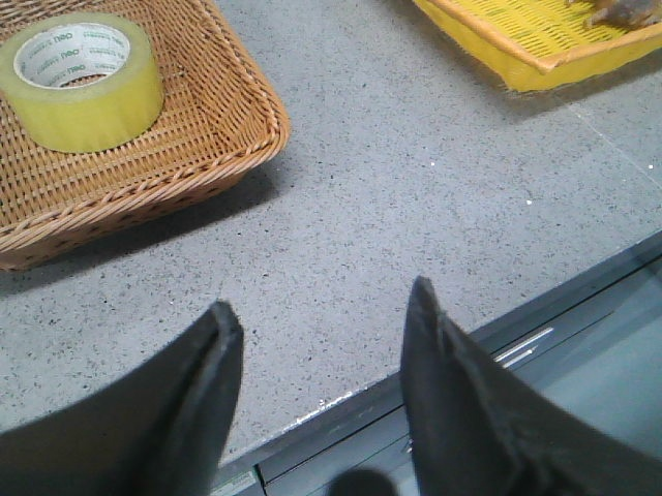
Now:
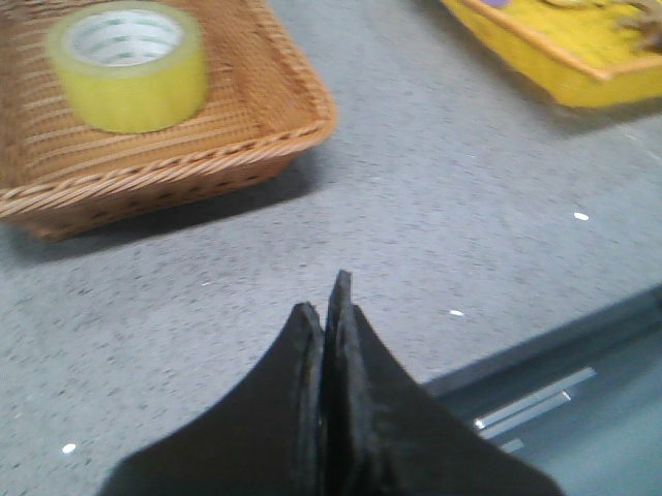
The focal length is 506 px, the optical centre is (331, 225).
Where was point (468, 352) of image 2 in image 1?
hidden
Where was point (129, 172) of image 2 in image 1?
[87, 205]
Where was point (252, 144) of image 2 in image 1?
[208, 164]
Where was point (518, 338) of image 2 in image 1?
[469, 330]
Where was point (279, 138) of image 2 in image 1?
[234, 156]
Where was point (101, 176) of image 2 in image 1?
[59, 212]
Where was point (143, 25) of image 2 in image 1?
[89, 39]
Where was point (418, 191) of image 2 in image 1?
[374, 189]
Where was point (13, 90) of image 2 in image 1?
out of view
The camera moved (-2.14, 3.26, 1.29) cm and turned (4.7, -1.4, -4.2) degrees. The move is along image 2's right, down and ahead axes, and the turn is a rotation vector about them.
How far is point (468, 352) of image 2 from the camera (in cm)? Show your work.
In image 1: hidden, so can't triangulate
Depth by eye ≈ 29.8 cm
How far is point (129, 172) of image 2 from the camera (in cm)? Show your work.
In image 1: (87, 205)
Lens distortion: small
Without the rotation = (87, 205) rotated by (-4.7, 1.4, 4.2) degrees = (103, 229)
Disparity in y = 229 − 172 = 57 px
Pixels from centre = 229 − 225 = 4 px
Depth = (focal length × move down − pixels from centre × move ahead) ÷ disparity = (506 × 3.26 − 4 × 1.29) ÷ 57 = (1649.56 − 5.16) ÷ 57 = 1644.4 ÷ 57 = 28.8 cm
